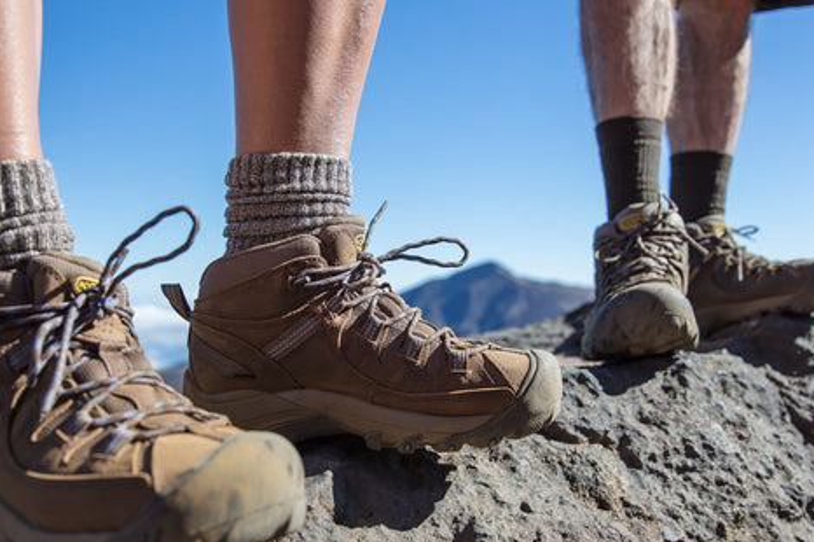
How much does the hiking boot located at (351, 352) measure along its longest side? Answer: 30.4 centimetres
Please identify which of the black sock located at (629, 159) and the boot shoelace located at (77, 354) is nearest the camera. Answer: The boot shoelace
